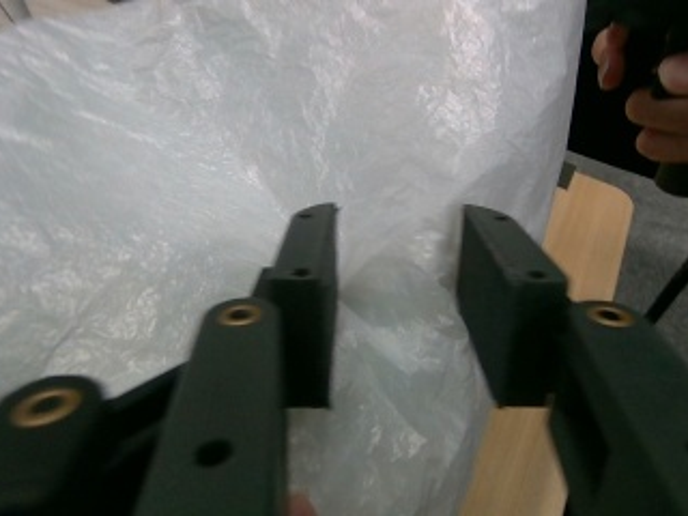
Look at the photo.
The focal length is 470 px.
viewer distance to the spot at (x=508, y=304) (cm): 8
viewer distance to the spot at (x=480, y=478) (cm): 27
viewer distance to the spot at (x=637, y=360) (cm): 6
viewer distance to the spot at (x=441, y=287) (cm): 11
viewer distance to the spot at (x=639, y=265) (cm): 122
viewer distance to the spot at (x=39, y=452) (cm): 5
